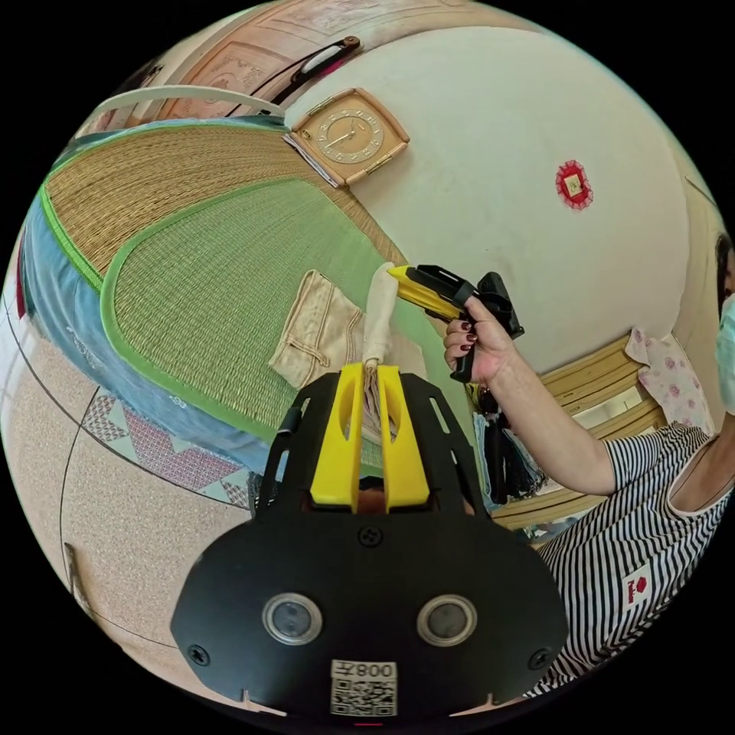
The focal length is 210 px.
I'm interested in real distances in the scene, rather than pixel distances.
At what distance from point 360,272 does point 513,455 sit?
1717mm

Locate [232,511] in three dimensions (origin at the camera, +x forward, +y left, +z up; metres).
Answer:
(0.724, 0.627, -0.609)

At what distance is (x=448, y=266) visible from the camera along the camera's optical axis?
132.0 cm

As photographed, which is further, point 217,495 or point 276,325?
point 217,495

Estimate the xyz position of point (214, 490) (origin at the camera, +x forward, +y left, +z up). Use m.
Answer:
(0.703, 0.685, -0.501)

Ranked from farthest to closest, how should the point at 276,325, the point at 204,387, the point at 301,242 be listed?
the point at 301,242 → the point at 276,325 → the point at 204,387

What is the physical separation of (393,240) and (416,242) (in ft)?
0.493

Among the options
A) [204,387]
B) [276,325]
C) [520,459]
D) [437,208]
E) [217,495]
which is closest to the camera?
[204,387]

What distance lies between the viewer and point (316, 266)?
19.77 inches

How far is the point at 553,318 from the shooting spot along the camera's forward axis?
1450mm

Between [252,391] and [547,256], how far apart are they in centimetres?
180.9

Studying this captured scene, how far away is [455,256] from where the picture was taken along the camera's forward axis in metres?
1.263

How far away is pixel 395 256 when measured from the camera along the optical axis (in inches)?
44.67

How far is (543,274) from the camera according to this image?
3.855 feet

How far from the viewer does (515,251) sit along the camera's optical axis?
1115mm

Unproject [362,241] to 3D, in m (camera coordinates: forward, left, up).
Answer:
(0.833, 0.042, 0.582)

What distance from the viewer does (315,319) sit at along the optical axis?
1.235 feet

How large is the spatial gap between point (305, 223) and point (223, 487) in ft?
3.522

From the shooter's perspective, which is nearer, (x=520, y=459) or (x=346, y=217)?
(x=346, y=217)

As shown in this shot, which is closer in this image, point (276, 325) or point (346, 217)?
point (276, 325)

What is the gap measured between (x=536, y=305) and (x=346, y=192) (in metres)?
1.620

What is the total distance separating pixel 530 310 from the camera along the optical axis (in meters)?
1.447

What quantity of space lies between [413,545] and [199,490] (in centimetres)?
105.6
